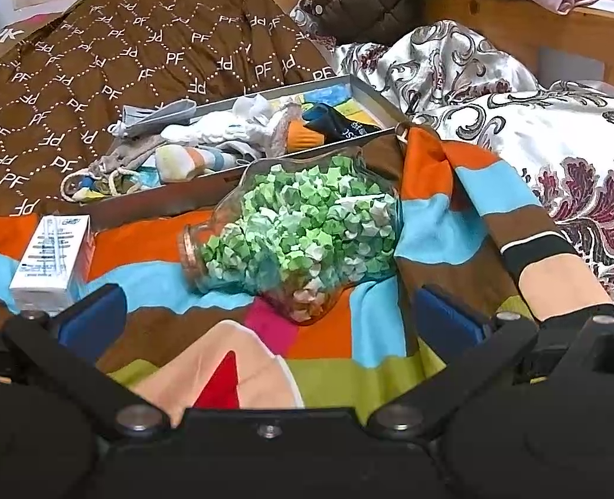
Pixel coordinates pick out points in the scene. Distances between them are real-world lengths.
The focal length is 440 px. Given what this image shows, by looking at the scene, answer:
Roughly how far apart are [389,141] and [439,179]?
7.5cm

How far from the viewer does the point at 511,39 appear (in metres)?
0.51

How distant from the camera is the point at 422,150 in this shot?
0.38 meters

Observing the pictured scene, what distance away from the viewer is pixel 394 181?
1.245 feet

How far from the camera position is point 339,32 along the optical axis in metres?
0.90

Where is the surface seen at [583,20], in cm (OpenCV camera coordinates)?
(33.4, -25.9, 39.1)

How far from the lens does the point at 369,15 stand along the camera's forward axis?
82.9 centimetres

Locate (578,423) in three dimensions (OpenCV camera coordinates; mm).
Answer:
(40, 27, 53)

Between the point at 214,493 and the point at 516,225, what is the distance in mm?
312

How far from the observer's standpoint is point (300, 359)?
318 mm

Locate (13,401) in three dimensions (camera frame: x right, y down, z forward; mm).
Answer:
(-44, 24, 53)

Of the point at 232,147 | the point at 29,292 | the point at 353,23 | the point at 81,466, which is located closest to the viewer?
the point at 81,466

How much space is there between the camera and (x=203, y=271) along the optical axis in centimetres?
35.8

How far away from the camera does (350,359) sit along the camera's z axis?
0.32 meters

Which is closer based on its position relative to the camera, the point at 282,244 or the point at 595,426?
the point at 595,426

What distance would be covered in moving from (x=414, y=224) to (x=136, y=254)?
27.1 centimetres

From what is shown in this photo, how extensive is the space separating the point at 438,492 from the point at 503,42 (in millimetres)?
637

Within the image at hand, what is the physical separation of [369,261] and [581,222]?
179 mm

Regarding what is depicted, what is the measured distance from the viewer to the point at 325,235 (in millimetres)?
343

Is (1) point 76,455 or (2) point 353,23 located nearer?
(1) point 76,455

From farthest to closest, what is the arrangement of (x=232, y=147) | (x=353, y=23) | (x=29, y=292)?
1. (x=353, y=23)
2. (x=232, y=147)
3. (x=29, y=292)

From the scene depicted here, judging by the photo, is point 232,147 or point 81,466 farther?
point 232,147
